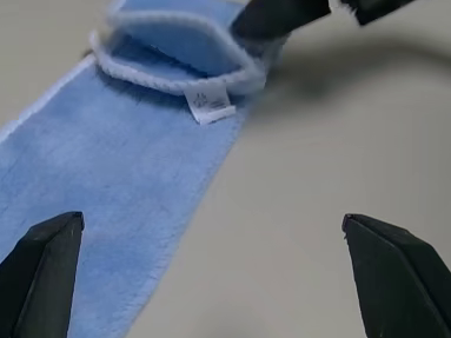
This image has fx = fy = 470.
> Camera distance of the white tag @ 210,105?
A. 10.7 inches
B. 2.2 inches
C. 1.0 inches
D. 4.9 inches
A
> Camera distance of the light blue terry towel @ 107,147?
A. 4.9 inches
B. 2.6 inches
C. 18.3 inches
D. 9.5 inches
D
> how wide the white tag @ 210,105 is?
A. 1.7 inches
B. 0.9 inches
B
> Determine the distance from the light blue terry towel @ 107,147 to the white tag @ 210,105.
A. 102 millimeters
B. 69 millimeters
B
